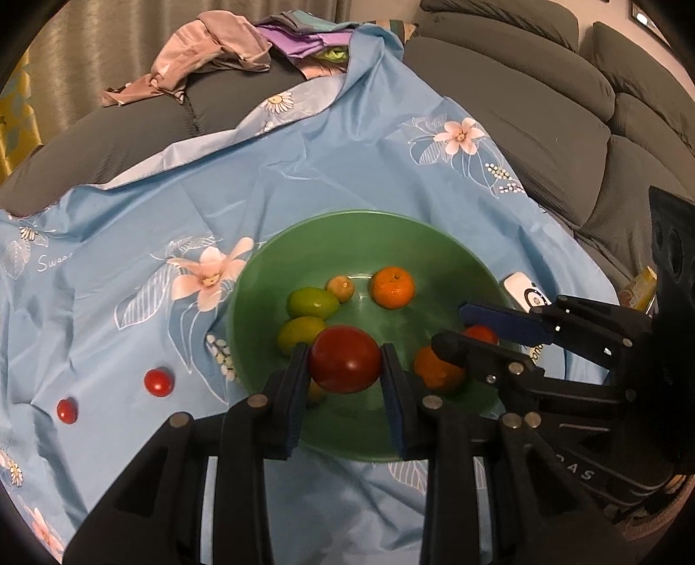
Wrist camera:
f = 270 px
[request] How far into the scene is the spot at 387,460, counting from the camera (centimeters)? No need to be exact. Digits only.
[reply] 11
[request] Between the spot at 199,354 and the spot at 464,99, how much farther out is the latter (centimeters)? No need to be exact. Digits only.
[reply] 30
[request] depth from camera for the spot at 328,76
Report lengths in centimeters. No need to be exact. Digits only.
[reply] 46
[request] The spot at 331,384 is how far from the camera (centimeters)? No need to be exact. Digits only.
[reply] 10
